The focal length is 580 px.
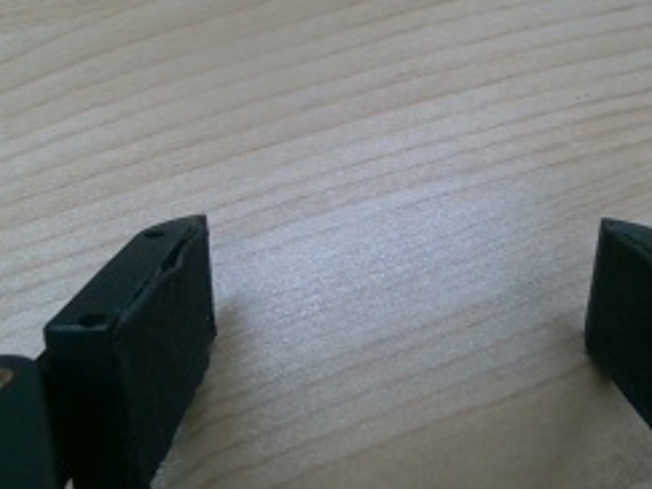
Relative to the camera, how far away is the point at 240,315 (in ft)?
0.359

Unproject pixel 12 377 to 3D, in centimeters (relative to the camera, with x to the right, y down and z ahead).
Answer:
(-3.3, 1.4, 6.3)

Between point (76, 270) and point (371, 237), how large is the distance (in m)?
0.058

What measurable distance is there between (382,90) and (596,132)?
0.161 ft

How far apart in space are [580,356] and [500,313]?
0.016 metres

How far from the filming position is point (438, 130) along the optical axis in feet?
0.419

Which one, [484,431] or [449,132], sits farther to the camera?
[449,132]

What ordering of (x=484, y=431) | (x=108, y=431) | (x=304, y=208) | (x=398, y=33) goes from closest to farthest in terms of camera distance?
(x=108, y=431) < (x=484, y=431) < (x=304, y=208) < (x=398, y=33)

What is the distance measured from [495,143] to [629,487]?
7.0 centimetres

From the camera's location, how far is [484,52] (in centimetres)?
13.8

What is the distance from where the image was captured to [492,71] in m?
0.135

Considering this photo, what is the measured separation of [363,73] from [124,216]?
63 millimetres

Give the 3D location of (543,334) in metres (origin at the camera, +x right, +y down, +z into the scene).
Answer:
(0.040, 0.016, 0.106)

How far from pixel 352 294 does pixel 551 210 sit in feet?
0.147

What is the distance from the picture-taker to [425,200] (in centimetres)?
12.0

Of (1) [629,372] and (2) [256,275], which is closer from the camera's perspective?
(1) [629,372]

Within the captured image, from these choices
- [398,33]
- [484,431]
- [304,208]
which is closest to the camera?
[484,431]

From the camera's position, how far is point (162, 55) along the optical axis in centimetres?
14.0

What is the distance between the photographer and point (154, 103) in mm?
133

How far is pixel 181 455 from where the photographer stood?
99mm

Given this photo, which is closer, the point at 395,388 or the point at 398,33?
the point at 395,388

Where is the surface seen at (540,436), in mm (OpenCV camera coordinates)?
(36, 32, 98)

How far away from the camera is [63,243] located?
0.117 metres
